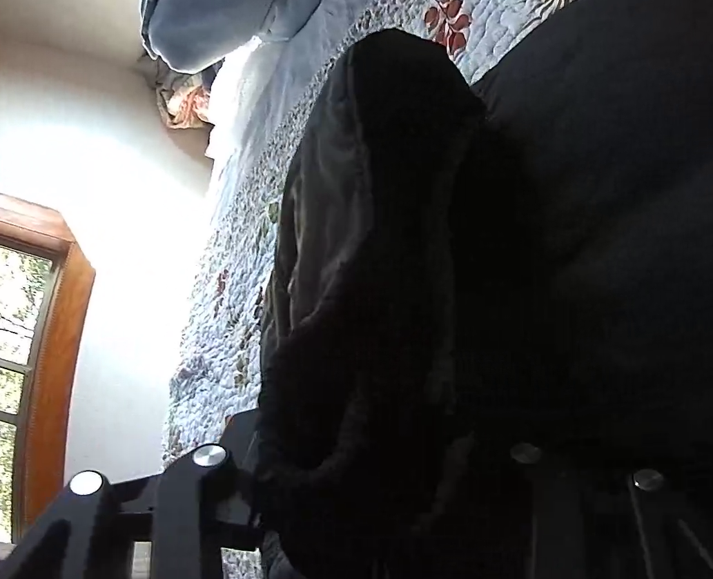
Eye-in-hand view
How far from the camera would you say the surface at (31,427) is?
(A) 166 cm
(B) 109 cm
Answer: (B)
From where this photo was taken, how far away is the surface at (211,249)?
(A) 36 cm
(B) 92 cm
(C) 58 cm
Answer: (B)
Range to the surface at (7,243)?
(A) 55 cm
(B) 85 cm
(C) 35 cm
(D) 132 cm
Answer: (D)
